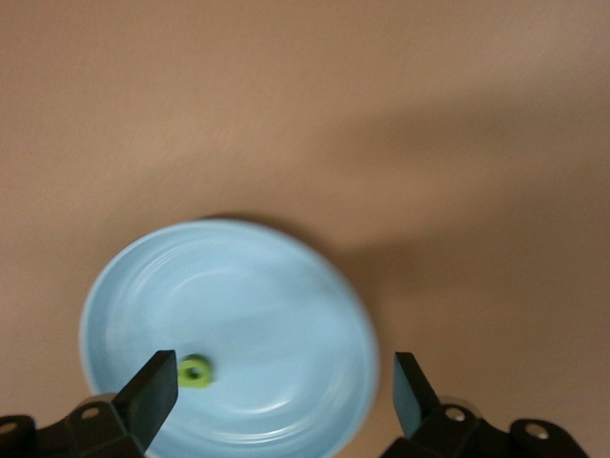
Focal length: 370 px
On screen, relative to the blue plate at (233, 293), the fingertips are lower.
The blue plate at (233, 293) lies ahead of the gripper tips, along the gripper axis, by 4 inches.
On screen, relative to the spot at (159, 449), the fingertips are higher.
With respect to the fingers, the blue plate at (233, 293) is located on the left.
